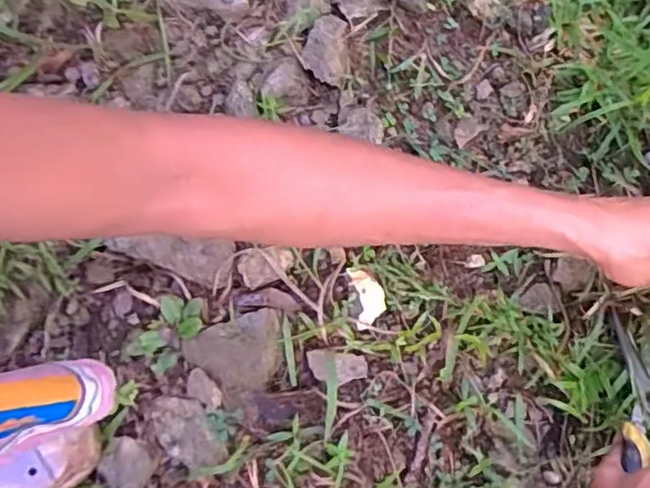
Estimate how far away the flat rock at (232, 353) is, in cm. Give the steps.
Opposite edges: (182, 353), (282, 353)
Actual span ≈ 8.0 cm
Span in the image = 282 - 182 = 100 px
Focal length ≈ 620 px
Depth = focal length * actual span / span in the image = 620 * 8.0 / 100 = 49.6 cm
